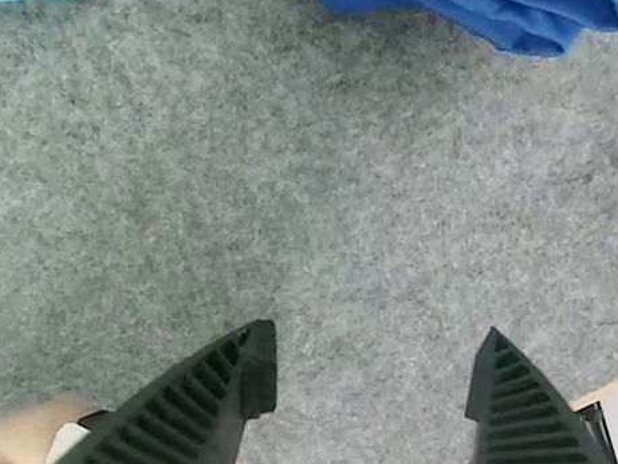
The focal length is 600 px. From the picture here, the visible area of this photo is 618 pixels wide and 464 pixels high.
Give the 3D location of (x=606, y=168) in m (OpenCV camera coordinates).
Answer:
(0.136, -0.029, 0.277)

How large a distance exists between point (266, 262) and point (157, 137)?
64 millimetres

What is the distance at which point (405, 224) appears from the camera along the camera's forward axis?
257 mm

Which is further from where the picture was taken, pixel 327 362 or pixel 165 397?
pixel 327 362

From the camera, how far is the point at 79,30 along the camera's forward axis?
0.223m

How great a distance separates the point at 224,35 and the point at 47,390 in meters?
0.151

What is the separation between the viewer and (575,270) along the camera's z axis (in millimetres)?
278

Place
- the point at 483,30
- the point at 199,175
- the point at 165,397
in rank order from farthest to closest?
the point at 199,175
the point at 483,30
the point at 165,397

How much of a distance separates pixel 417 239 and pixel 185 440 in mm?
179

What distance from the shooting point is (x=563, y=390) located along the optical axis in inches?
11.12

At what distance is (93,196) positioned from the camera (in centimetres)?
22.9

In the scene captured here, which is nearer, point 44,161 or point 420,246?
point 44,161

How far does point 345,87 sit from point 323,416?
137mm

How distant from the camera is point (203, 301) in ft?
0.790

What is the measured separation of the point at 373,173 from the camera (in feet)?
0.827

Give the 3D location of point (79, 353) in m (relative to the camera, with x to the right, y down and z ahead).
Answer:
(-0.088, 0.046, 0.232)

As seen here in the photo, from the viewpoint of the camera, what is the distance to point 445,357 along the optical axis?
0.265 metres

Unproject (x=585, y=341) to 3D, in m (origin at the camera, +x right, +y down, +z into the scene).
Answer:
(0.130, 0.051, 0.283)

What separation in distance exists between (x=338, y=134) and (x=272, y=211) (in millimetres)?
41

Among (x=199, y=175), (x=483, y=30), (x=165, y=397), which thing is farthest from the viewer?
(x=199, y=175)

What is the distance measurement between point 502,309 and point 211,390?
0.192 meters

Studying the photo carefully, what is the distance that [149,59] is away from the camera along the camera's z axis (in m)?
0.229

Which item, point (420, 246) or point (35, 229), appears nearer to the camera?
point (35, 229)
